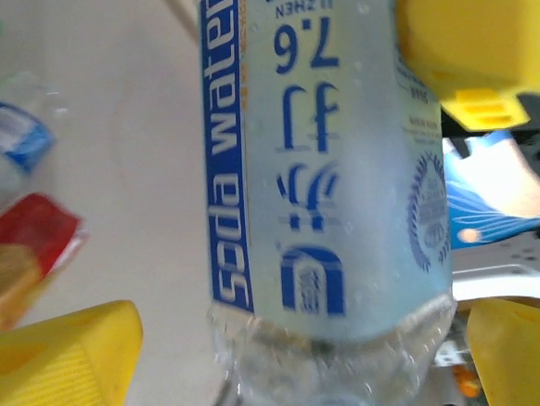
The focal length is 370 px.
### If the blue label near (219, 6) slid into the bottle near (318, 227), which way would the bottle near (318, 227) get knocked from the camera's view, right or left?
Right.

### If this image had been mistakenly mirrored left-to-right, on which side of the bottle near (318, 227) would the blue label near (219, 6) appear, left or right?
Right.

